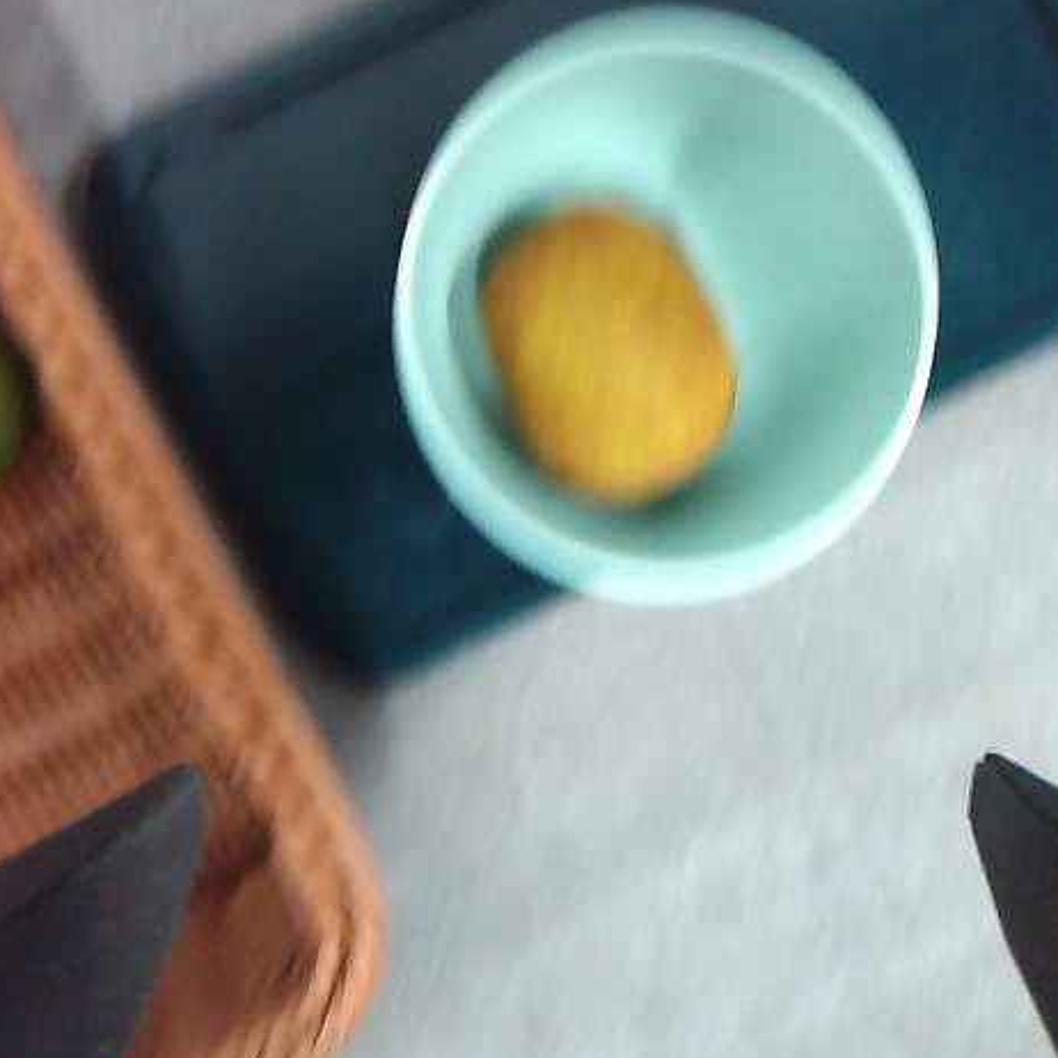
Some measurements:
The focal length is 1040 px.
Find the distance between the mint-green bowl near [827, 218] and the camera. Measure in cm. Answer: About 25.6 cm.
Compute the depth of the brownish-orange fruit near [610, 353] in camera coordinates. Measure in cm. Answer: About 24.2 cm.
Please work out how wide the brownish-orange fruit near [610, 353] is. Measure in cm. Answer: About 5.6 cm.
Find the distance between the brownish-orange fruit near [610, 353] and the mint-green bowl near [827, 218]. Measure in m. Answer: About 0.066 m.
